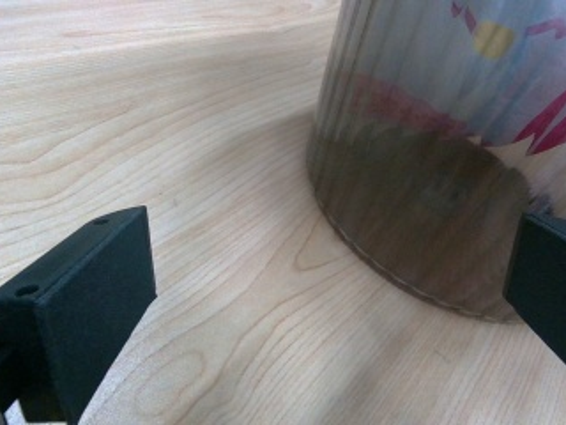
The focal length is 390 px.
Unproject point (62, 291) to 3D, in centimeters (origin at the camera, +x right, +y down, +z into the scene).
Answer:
(-3.5, 1.3, 6.2)

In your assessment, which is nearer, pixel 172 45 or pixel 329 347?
pixel 329 347

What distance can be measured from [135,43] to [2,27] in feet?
0.255

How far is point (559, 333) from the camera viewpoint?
79 mm

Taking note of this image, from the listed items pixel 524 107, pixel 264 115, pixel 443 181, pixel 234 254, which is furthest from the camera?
pixel 264 115

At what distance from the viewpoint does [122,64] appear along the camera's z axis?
247 millimetres

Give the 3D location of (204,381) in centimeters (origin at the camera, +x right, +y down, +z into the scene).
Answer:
(-2.6, 5.5, 12.6)

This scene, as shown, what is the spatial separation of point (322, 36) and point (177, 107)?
0.192 m

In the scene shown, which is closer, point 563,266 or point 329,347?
point 563,266

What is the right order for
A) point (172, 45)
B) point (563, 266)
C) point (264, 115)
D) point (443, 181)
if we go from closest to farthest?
point (563, 266)
point (443, 181)
point (264, 115)
point (172, 45)

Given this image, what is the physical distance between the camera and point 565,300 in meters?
0.077

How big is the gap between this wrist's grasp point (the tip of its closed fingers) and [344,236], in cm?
6.8

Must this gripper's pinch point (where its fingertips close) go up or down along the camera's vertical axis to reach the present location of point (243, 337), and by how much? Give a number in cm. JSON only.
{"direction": "down", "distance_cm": 3.7}

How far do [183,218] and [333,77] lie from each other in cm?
9.0

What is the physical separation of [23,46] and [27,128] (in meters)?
0.084

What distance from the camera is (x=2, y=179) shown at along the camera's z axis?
0.164 meters

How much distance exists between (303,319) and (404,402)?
1.81 inches

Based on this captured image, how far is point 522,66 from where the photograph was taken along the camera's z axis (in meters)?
0.105

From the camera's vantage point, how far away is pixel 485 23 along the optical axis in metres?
0.106

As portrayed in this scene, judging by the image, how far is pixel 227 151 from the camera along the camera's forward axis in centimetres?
20.9

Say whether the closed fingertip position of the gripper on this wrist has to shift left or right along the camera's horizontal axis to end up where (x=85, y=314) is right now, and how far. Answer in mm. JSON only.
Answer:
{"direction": "left", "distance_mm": 48}

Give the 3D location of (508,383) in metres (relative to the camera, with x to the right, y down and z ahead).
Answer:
(0.089, 0.068, 0.148)

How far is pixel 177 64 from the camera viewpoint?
26.2cm

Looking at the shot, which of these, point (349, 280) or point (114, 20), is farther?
point (114, 20)

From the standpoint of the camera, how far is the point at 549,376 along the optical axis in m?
0.154

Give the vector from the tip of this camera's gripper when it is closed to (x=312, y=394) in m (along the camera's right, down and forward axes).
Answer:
(-0.003, 0.054, 0.017)

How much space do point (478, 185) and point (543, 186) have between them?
0.019 m
